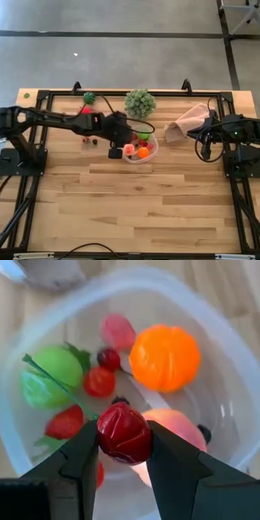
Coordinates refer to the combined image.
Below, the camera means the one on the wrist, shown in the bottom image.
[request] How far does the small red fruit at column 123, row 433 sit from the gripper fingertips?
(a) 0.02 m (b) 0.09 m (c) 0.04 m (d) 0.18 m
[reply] (a)
